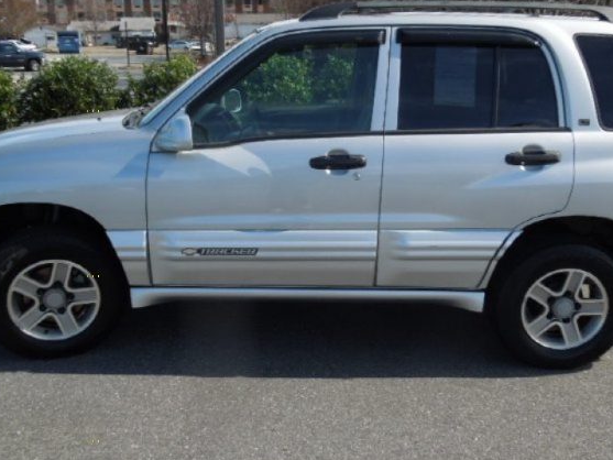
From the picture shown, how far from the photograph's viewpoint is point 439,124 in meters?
3.59

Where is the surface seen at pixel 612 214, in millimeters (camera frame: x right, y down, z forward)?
(1682, -88, 3564)

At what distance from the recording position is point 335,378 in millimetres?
3667

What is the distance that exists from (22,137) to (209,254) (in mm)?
1342

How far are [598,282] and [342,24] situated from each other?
6.72ft

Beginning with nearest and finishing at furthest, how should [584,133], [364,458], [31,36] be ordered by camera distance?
[364,458], [584,133], [31,36]

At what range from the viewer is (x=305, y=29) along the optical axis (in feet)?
12.0

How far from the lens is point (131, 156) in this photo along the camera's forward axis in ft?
11.7

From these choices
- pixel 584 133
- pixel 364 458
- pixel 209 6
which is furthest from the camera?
pixel 209 6

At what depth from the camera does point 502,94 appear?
3.60m

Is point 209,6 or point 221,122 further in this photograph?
point 209,6

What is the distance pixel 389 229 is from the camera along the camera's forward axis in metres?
3.58

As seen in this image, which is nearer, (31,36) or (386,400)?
(386,400)

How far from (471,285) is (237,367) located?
1.43 m

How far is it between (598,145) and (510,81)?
588mm

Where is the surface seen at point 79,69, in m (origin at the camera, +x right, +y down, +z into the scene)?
(-3.54, -2.50, 10.10)

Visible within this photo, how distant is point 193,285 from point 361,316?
4.38 ft

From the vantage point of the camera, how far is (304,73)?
3775 mm

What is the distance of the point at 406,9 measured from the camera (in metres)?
3.94

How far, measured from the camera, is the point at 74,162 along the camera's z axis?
359cm

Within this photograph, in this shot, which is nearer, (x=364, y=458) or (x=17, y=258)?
(x=364, y=458)

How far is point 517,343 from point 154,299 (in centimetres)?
210

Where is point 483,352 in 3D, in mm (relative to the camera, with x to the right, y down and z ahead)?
(1088, 753, 3996)
